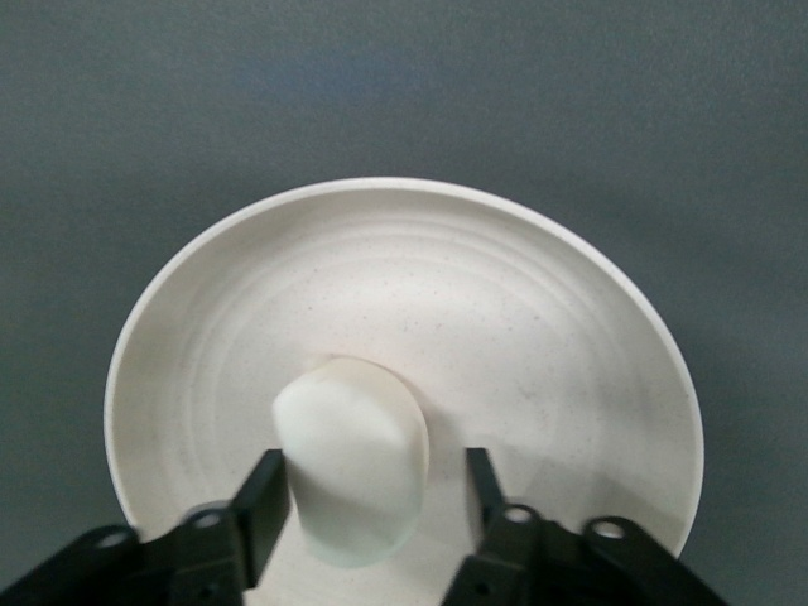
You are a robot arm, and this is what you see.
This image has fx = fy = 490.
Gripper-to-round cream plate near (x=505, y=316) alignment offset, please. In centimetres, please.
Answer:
right: 4.4 cm and up: 5.9 cm
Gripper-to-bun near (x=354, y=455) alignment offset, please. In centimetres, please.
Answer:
left: 0.6 cm and up: 2.0 cm
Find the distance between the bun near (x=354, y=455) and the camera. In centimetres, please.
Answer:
14.7 cm
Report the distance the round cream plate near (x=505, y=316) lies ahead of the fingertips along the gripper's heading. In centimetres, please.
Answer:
0.8 cm
